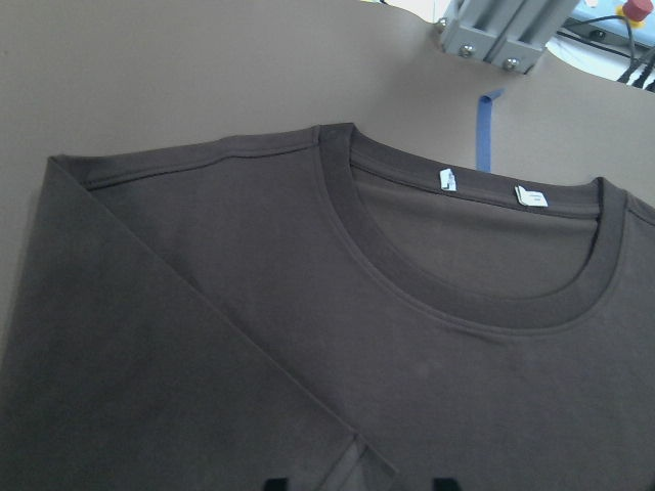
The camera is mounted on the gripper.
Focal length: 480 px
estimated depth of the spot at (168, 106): 0.26 m
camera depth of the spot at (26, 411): 0.19 m
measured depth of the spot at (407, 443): 0.21 m
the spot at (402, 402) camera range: 0.22 m
